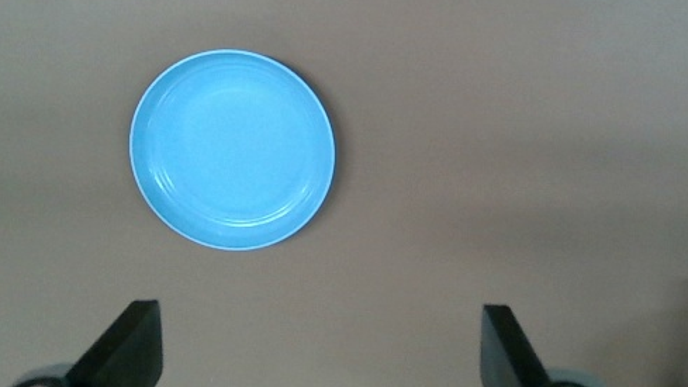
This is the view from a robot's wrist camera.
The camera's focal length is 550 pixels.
(1) Where along the depth axis is the blue plate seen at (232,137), counting from the camera?
Solution: Estimated at 54 cm.
(2) In this picture, the blue plate is left of the gripper or right?
Solution: Confirmed: left.
